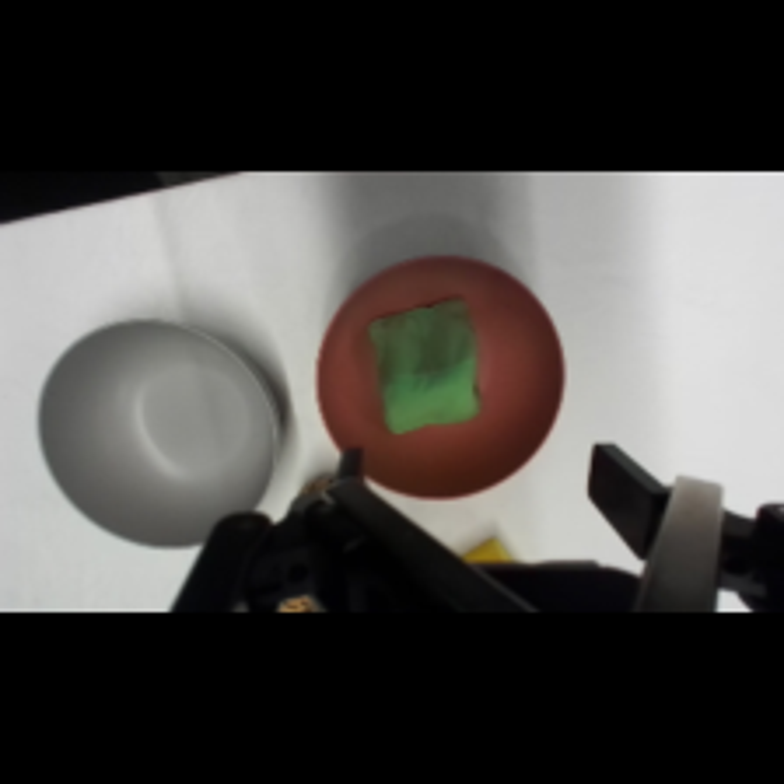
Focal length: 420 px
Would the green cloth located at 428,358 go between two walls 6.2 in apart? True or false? True.
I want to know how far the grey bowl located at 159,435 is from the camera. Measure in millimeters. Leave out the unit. 361
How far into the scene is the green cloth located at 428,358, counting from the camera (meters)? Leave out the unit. 0.319
